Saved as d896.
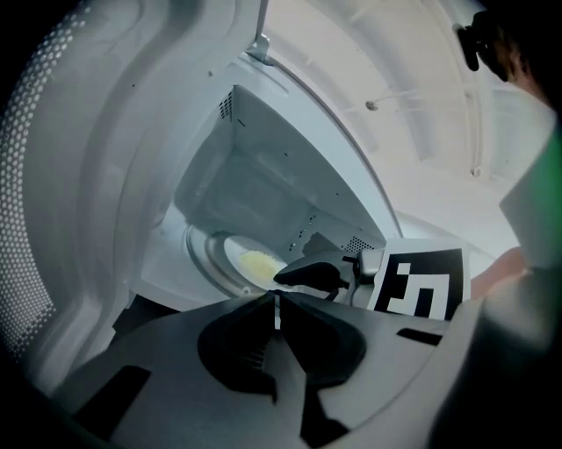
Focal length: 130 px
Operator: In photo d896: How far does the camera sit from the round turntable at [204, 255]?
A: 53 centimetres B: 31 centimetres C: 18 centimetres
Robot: C
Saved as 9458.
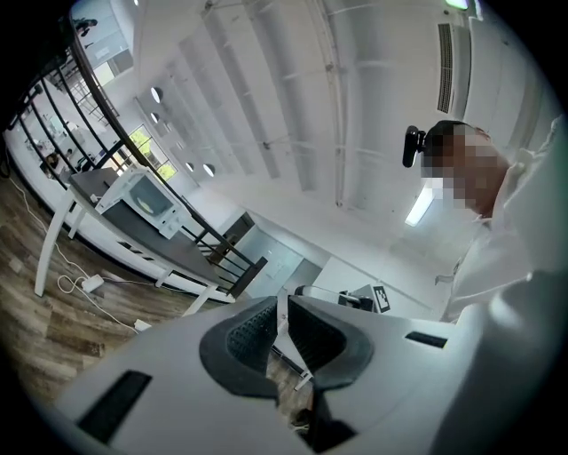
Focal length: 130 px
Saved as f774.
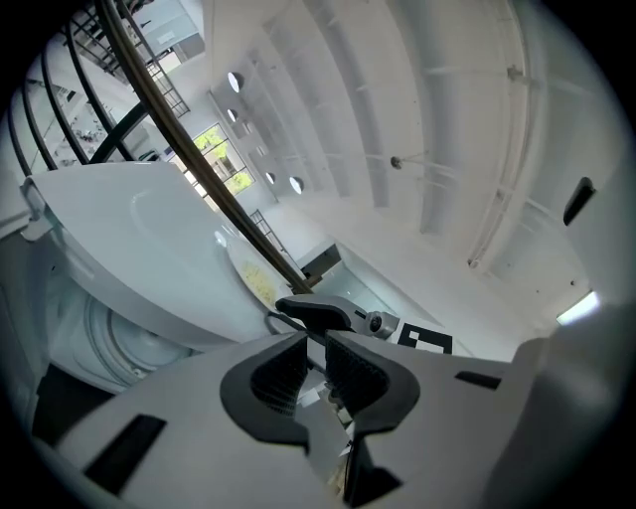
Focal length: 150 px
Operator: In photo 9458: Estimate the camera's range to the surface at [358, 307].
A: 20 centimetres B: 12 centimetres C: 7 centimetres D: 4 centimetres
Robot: A
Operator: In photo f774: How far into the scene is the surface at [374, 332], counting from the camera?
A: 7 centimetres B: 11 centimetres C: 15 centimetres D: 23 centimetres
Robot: C
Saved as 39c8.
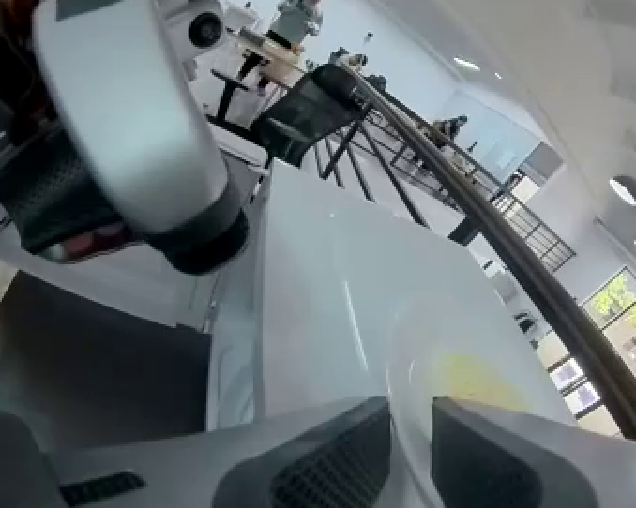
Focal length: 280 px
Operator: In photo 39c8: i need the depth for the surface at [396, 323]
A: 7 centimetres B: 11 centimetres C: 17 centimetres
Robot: C
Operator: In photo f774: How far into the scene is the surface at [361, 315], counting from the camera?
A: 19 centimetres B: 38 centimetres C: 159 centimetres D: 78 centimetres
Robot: A
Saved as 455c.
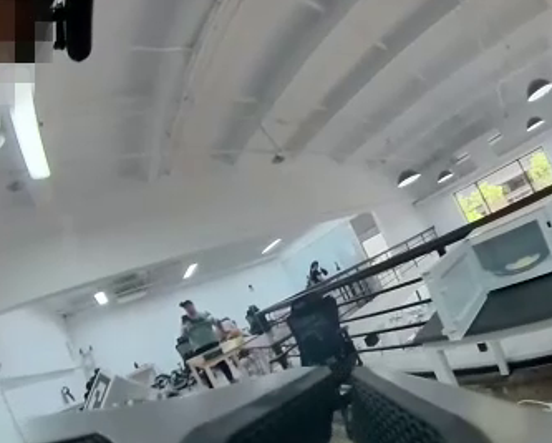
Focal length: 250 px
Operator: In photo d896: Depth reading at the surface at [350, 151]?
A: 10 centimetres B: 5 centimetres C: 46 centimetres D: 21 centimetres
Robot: A
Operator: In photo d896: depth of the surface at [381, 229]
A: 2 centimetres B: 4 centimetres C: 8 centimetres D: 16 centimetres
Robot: D
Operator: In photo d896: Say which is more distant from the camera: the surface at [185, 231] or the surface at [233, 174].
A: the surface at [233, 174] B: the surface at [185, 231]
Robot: A
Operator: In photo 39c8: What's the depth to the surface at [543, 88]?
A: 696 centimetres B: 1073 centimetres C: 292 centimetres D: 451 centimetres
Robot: C
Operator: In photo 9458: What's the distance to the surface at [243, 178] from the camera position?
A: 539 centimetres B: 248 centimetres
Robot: A
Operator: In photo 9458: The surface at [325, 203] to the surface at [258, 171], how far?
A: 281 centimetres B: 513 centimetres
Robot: A
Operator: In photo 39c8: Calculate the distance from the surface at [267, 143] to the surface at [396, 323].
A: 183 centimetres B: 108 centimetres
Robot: A
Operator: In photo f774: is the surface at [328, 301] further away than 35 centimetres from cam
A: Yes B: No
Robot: B
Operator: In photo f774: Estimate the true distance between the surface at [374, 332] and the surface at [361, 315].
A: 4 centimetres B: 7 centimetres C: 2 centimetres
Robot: A
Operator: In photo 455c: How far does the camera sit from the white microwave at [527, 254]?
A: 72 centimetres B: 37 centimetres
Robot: A
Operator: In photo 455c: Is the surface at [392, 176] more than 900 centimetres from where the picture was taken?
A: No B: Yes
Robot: A
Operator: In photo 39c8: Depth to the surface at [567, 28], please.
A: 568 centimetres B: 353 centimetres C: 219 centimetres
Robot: C
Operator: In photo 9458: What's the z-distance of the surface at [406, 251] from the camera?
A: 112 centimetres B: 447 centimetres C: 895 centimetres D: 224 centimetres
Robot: D
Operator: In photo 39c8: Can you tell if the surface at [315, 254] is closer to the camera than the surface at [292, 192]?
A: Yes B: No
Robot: A
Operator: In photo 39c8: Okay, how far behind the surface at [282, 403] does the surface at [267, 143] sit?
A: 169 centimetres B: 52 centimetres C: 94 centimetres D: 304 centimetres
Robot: A
